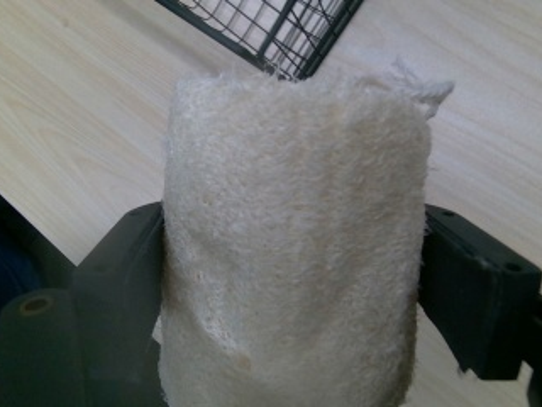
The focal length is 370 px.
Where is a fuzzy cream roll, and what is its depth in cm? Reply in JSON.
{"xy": [297, 156], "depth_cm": 6.6}
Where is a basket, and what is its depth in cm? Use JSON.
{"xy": [295, 46], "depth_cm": 21.0}
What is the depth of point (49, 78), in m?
0.277
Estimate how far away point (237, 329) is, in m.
0.074
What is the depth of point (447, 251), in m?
0.078
